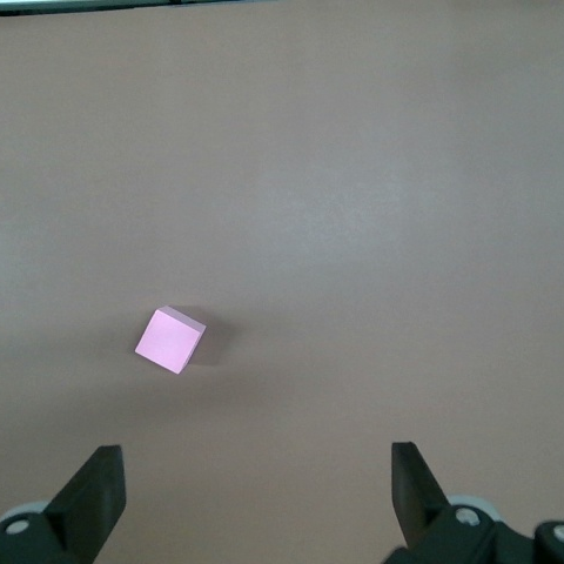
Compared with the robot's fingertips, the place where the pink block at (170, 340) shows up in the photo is higher.
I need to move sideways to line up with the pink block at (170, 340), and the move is 13.3 cm to the left.
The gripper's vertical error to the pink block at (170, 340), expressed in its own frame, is 5.7 cm down.
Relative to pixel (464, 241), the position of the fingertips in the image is lower.
